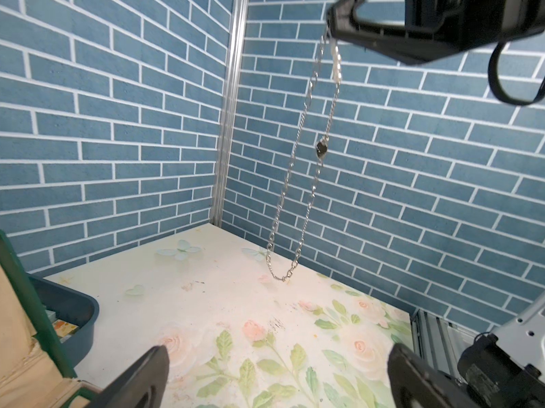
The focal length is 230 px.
[INFO] tool tip to the lid along axis: 77mm
[INFO] the lid L/R of the jaws: Left
[INFO] Wrist-cam up/down from the tool axis toward the lid: Down
